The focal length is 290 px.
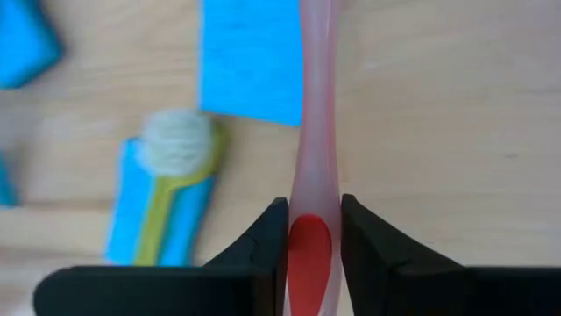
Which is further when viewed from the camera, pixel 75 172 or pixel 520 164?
pixel 75 172

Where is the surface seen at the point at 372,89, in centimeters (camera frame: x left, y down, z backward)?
(-4.6, -3.6, -14.2)

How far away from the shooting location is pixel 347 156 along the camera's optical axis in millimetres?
155

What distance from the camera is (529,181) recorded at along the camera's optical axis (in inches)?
5.18

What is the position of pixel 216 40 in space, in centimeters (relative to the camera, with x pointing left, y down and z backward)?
(3.3, -6.0, -14.2)

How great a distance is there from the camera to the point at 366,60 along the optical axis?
0.458 ft

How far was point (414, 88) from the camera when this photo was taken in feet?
0.447

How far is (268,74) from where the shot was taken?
138 millimetres

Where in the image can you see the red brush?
(316, 132)

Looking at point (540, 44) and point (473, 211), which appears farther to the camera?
point (473, 211)

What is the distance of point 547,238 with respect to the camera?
136 millimetres

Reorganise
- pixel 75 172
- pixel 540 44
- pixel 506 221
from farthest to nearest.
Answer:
pixel 75 172 > pixel 506 221 > pixel 540 44

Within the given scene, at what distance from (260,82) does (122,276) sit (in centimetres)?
12.0

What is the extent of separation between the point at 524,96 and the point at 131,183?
0.220 m

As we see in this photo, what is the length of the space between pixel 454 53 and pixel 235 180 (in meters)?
0.136

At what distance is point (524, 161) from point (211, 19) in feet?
0.542

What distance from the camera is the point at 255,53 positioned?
0.453 feet

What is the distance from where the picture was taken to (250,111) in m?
0.147
